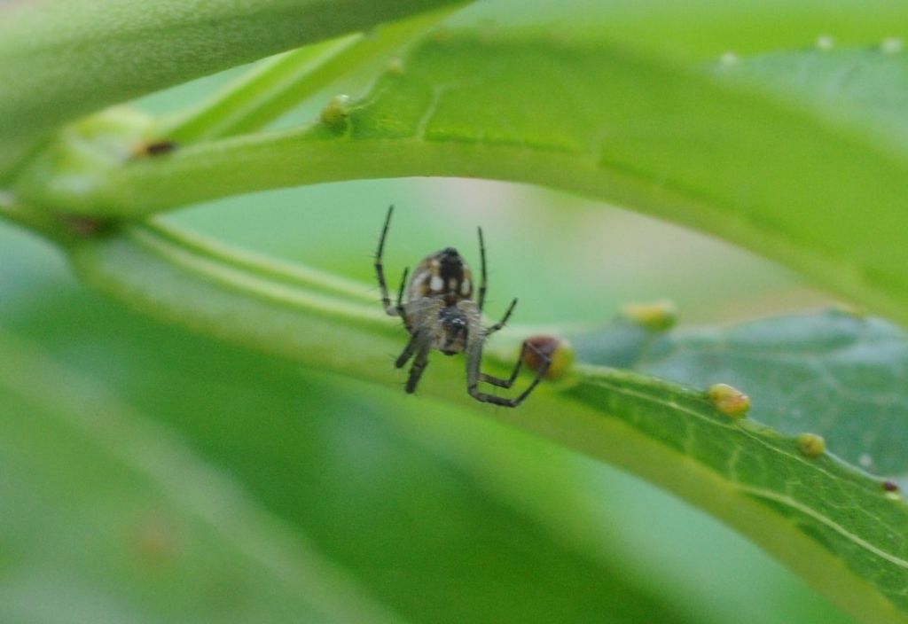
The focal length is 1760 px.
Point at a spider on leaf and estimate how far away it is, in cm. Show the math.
Position in the image: (448, 318)
Edges: (382, 230), (517, 405)
Size in pixels = √((517 - 382)² + (405 - 230)²) = 221 px
True size ≈ 1.1 cm
Distance from the camera = focal length × true size / size in pixels = 1760 × 1.1 / 221 = 8.8 cm
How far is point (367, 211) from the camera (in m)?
0.115
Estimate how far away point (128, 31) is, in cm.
5.7
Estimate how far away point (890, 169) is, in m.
0.052
